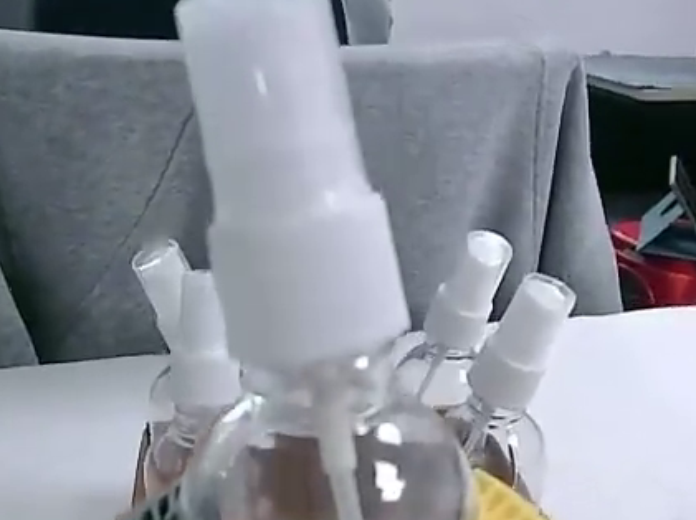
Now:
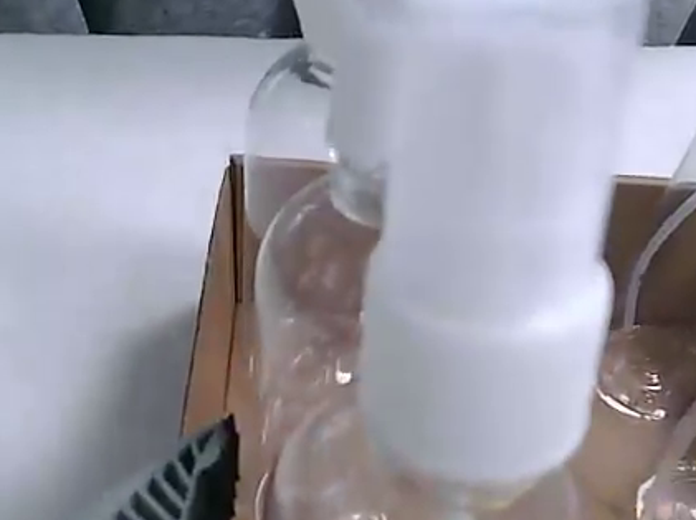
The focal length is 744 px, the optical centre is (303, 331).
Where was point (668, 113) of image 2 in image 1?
hidden
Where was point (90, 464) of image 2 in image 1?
out of view
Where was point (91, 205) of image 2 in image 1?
[38, 434]
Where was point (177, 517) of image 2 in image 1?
on the gripper
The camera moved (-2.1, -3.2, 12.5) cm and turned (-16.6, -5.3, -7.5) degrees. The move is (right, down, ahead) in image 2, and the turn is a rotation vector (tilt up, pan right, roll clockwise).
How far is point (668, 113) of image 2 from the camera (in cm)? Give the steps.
In image 1: hidden, so can't triangulate
Depth: about 38.8 cm
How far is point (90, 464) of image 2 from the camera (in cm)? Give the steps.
In image 1: out of view, so can't triangulate
Depth: about 21.7 cm
